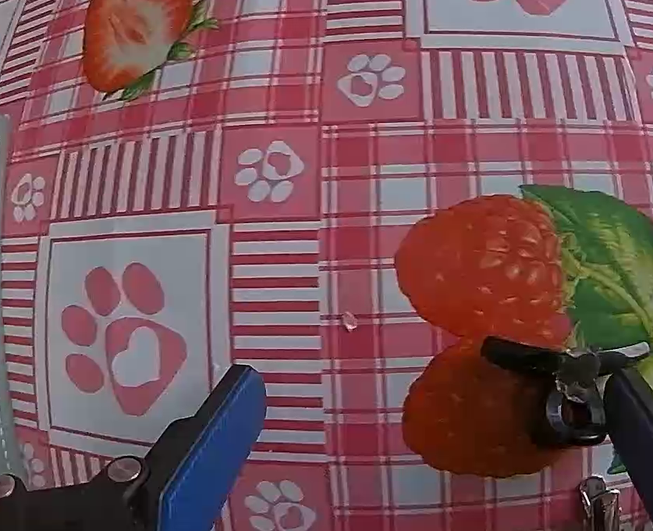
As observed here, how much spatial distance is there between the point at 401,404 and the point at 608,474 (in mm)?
62

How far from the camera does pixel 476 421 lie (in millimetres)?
117

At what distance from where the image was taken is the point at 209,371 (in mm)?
131

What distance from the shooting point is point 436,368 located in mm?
121

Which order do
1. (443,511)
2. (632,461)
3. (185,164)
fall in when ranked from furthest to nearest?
(185,164) → (443,511) → (632,461)

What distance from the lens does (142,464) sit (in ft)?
0.26

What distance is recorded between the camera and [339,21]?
141 millimetres

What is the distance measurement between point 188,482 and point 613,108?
14.8cm

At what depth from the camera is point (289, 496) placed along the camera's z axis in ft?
0.40

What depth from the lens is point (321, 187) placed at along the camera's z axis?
0.13 metres

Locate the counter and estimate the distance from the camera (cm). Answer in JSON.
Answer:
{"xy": [505, 112], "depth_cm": 12.7}

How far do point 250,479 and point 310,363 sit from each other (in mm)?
38

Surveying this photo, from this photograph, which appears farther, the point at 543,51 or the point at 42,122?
the point at 42,122

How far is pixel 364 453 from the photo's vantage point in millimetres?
121

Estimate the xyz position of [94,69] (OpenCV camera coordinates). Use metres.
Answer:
(-0.091, -0.070, 0.156)

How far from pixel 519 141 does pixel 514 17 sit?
4.5 centimetres

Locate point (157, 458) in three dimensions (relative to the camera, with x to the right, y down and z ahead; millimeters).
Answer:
(-33, 36, 82)

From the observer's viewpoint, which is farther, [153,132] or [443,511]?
[153,132]
